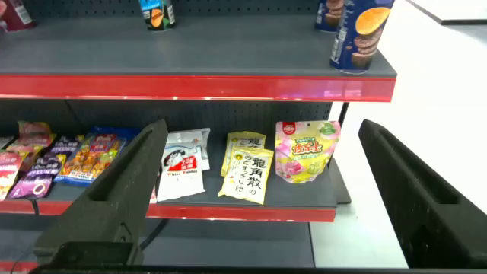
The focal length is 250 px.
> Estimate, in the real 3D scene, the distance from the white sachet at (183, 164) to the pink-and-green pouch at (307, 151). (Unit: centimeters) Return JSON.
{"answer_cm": 36.3}
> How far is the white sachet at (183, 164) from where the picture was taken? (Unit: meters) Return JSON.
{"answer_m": 0.752}
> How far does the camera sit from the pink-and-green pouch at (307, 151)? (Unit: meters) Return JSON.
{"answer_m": 0.689}
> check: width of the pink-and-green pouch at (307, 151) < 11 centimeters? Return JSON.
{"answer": false}
